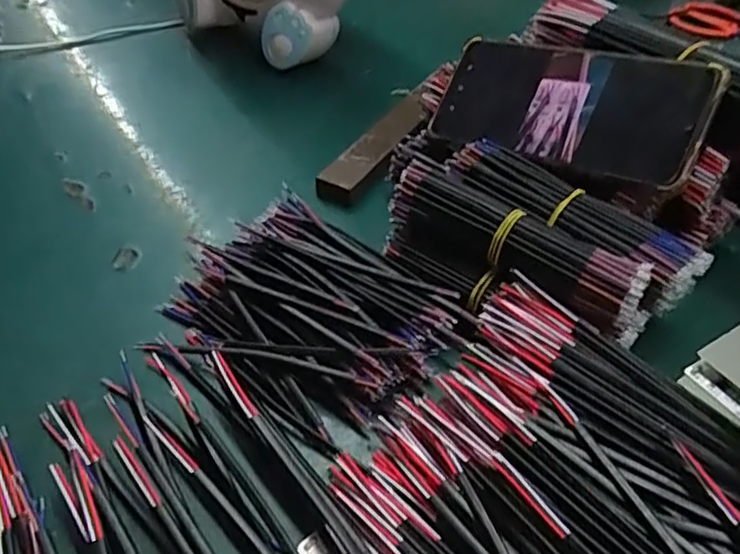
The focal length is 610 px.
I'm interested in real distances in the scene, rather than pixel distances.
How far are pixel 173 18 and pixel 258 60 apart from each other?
101 mm

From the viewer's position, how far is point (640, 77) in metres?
0.347

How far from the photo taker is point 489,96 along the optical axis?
0.395 meters

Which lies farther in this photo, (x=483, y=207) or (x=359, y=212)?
(x=359, y=212)

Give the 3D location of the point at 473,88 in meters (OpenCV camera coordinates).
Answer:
(0.068, -0.124, 0.402)

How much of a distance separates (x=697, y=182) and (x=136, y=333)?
331mm

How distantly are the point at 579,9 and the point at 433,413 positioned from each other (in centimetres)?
28.2

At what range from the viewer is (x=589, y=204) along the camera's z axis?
34.5cm

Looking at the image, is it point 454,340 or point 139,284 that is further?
point 139,284

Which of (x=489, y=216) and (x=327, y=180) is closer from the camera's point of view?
(x=489, y=216)

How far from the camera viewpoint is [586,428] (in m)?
0.279

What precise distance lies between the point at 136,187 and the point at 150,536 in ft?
0.877

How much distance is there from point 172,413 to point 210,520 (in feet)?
0.204

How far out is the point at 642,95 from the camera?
342 millimetres

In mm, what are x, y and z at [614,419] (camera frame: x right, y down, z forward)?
(112, 65, 278)

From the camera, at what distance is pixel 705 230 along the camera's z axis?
0.367 metres

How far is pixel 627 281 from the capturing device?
0.967 feet

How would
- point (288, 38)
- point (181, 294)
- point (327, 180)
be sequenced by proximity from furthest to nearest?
point (288, 38)
point (327, 180)
point (181, 294)

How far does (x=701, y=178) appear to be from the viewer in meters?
0.344

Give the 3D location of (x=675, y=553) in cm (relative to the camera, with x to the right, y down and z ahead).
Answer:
(12.1, 10.9, 24.0)

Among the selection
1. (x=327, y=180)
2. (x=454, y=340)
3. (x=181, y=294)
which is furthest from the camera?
(x=327, y=180)

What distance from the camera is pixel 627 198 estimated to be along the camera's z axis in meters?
0.348

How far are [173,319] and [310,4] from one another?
1.040ft
